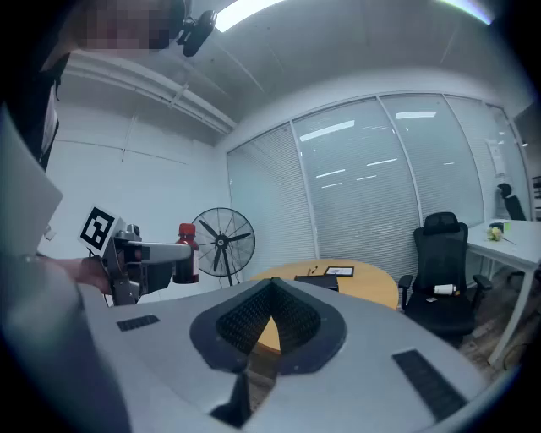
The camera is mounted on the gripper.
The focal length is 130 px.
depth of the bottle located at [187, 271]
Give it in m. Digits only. 0.17
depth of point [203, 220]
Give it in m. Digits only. 1.29
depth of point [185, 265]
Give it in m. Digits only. 0.17
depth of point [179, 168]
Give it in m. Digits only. 1.42
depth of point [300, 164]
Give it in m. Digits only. 1.33
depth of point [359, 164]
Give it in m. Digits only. 1.06
